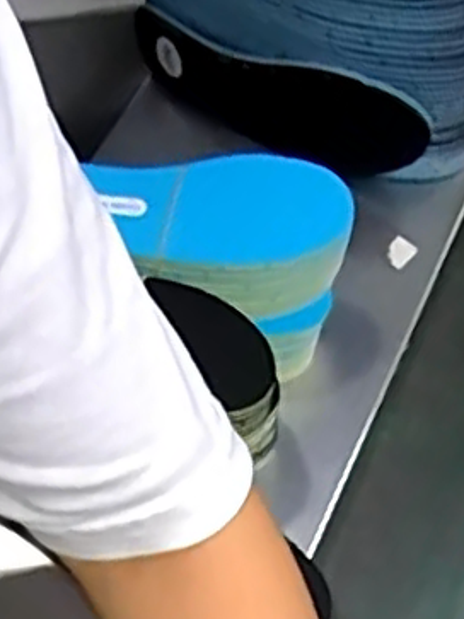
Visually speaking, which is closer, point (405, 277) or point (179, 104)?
point (405, 277)

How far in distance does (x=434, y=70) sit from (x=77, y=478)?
388mm

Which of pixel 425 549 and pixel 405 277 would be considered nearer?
pixel 425 549

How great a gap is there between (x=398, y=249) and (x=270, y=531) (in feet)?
1.091

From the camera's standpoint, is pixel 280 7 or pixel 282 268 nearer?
pixel 282 268

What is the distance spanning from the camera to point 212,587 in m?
0.299

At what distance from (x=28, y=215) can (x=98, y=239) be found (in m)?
0.029

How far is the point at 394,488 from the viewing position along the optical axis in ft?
1.810

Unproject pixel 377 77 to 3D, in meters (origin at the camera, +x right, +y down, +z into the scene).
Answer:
(0.083, -0.131, 0.576)

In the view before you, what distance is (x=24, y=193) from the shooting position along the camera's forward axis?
0.809 ft

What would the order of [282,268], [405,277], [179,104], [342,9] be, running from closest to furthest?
[282,268], [342,9], [405,277], [179,104]

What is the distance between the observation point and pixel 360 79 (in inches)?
22.90

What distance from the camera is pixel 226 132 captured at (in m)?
0.686

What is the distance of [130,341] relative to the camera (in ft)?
0.906

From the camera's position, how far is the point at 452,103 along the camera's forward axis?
599 mm

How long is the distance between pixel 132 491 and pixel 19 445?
0.037 meters

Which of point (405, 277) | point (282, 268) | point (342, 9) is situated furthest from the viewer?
point (405, 277)

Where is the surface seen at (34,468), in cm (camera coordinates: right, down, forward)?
(-5.5, 4.5, 27.3)

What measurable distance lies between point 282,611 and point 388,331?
12.53 inches

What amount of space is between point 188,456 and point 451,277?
1.166 feet

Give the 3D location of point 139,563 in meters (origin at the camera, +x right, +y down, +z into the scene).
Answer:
(-0.029, 0.080, 0.303)

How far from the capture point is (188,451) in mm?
296

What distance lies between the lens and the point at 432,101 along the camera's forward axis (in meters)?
0.592
